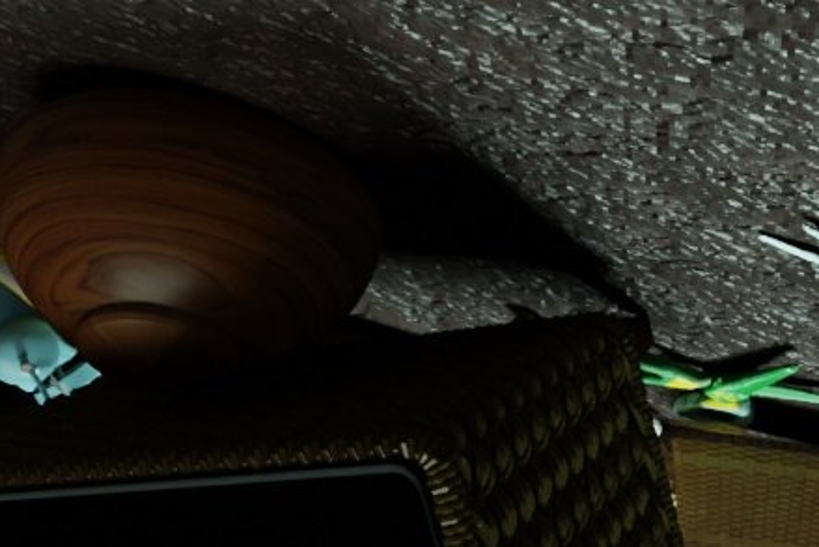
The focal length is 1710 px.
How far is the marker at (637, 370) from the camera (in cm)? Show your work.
Edges: (507, 304), (660, 426)
Physical span across the line of sight: about 8.9 cm
Span in pixels = sqrt((660 - 507)^2 + (426 - 304)^2) = 196 px
Distance from the camera = focal length * physical span / span in pixels = 1710 * 8.9 / 196 = 77.6 cm
